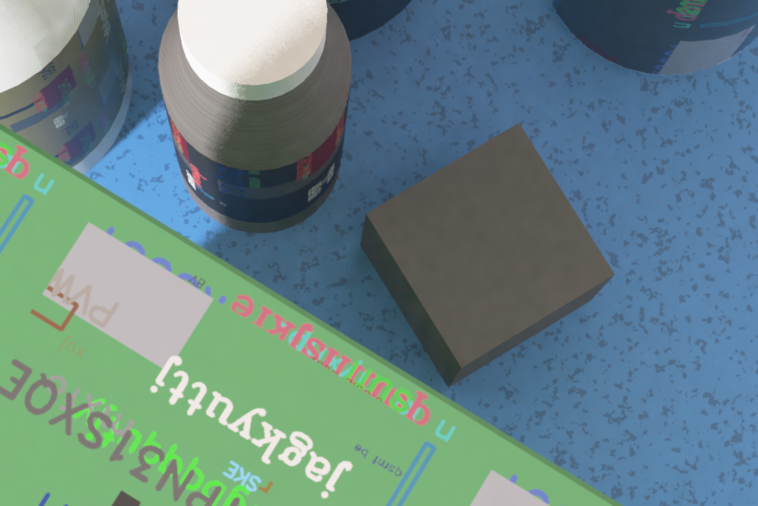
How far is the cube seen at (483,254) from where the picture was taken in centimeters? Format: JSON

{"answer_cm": 52.7}

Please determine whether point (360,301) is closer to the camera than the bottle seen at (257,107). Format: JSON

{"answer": false}

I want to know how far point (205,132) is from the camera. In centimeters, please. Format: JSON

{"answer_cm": 47.5}

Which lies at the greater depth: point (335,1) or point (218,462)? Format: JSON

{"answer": "point (335,1)"}

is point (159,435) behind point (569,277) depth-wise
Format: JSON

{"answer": false}

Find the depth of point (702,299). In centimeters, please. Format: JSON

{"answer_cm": 57.2}

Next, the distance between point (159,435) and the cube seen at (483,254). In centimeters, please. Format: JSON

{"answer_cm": 24.9}

